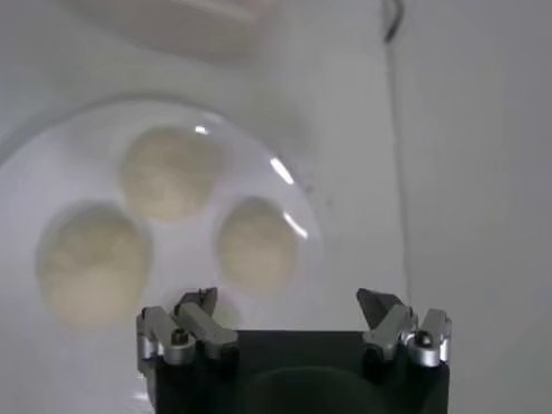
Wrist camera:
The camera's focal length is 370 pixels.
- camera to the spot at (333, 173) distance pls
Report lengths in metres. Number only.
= 0.423
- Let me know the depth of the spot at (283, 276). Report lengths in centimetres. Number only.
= 37.9
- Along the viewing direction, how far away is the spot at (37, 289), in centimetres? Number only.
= 27.6
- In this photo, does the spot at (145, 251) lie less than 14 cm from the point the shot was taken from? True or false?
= False
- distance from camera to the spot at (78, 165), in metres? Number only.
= 0.296
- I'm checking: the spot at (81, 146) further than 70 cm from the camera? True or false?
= False
